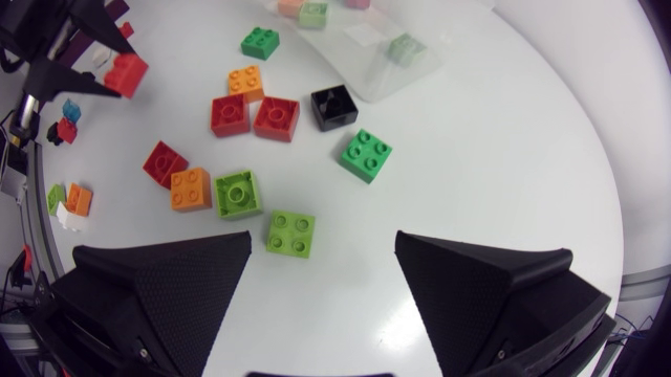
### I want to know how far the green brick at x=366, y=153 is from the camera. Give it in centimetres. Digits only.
18.8

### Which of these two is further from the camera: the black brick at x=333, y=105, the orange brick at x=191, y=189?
black brick

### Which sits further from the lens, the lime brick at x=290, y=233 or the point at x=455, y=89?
point at x=455, y=89

